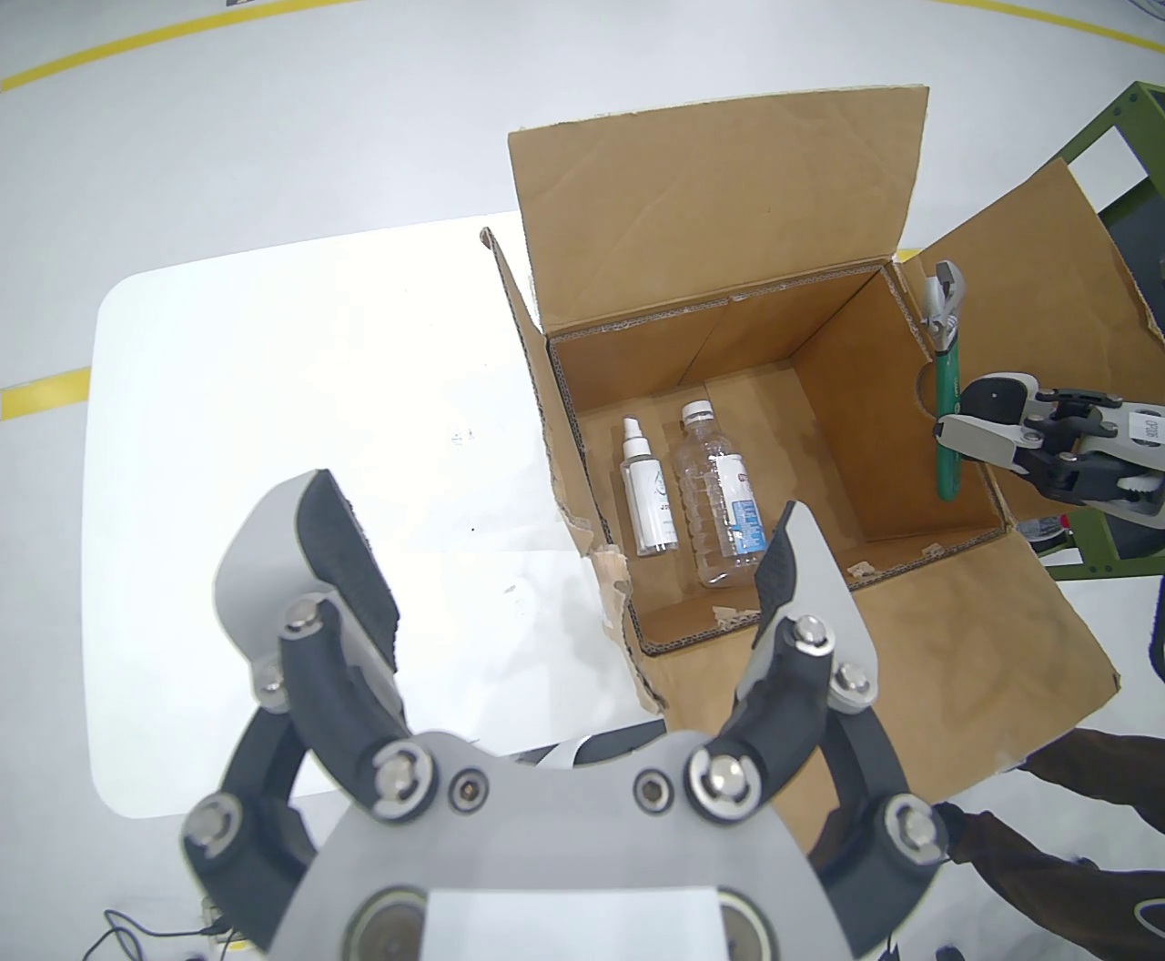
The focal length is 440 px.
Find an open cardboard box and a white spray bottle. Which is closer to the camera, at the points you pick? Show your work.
Open cardboard box: pixel (719, 173), depth ≈ 27.8 cm
White spray bottle: pixel (646, 500), depth ≈ 41.5 cm
Depths: 27.8 < 41.5
Answer: open cardboard box
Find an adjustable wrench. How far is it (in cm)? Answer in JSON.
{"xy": [944, 365], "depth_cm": 31.0}
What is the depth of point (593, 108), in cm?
135.6
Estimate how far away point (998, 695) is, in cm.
23.9
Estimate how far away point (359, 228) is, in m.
1.22
